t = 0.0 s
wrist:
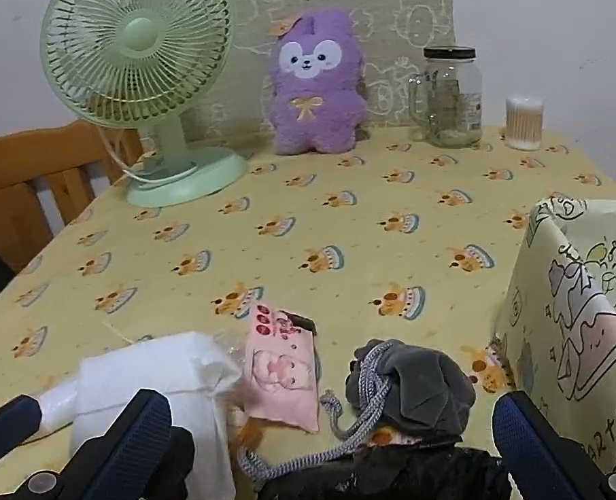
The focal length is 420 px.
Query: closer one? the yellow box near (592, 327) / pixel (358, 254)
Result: the yellow box near (592, 327)
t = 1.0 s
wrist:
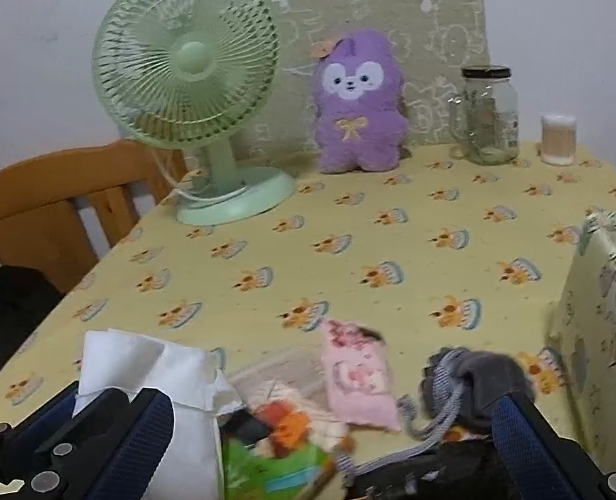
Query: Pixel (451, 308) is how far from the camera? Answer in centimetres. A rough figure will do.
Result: 30 cm
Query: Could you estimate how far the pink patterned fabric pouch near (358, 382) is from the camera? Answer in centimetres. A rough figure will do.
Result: 23 cm
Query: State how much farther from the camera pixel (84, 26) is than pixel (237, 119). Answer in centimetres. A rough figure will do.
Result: 17 cm
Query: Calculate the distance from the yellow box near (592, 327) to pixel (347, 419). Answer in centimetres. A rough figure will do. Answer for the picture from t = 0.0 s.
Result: 13 cm
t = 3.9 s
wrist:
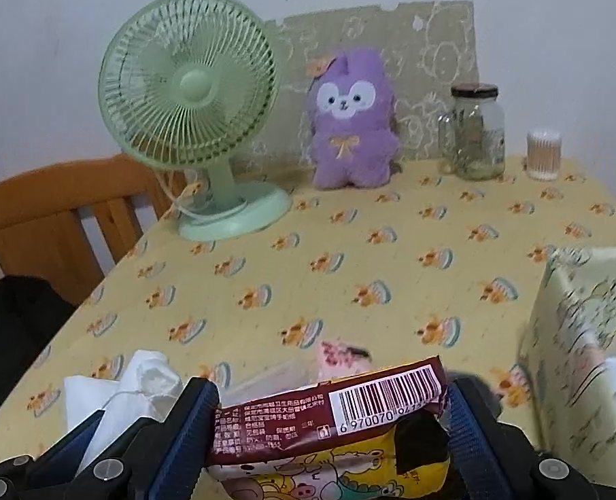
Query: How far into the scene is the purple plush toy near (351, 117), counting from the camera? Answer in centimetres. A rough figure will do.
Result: 60 cm
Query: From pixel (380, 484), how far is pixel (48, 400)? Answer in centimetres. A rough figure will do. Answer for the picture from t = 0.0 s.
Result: 21 cm
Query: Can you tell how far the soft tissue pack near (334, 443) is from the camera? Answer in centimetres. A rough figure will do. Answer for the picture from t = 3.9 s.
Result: 10 cm
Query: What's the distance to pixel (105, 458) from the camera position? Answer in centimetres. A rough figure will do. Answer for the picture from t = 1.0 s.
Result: 8 cm
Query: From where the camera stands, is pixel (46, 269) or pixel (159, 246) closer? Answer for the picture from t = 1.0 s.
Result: pixel (159, 246)
